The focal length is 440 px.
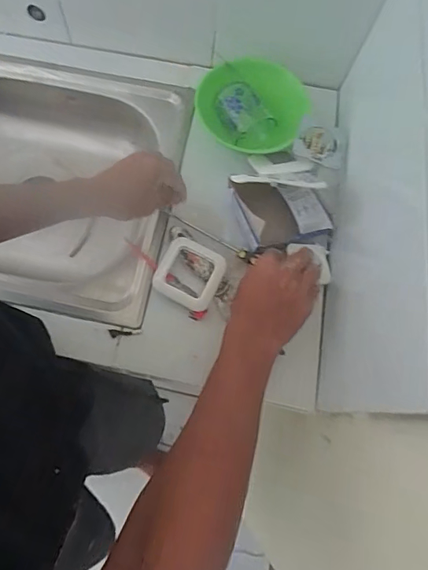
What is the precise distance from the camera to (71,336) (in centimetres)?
57.6

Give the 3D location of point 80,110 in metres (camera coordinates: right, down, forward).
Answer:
(-0.238, -0.310, 0.726)

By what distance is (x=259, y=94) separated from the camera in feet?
2.145

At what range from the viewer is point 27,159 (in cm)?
78.3

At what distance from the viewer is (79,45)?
69.0 centimetres

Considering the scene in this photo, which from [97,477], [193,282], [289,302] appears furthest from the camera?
[97,477]

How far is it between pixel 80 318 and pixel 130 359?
0.281ft

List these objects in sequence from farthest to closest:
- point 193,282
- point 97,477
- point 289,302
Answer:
point 97,477, point 193,282, point 289,302

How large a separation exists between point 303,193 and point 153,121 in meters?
0.283

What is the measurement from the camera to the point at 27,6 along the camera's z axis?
0.626m

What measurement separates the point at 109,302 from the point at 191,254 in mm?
127

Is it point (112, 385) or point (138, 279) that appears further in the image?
point (112, 385)

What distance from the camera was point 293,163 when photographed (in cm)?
61.1

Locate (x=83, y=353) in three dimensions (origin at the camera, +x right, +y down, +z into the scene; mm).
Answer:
(-167, 83, 574)

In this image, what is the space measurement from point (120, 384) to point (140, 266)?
198 millimetres

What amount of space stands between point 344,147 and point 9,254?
0.556 m

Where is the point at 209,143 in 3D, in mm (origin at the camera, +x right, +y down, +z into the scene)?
(-6, -209, 621)

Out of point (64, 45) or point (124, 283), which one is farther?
point (64, 45)

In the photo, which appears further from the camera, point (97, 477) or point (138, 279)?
point (97, 477)

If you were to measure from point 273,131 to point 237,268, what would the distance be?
0.738ft

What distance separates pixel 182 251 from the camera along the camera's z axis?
59.0 cm

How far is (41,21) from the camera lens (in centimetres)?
65.1

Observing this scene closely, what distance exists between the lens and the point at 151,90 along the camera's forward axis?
679mm
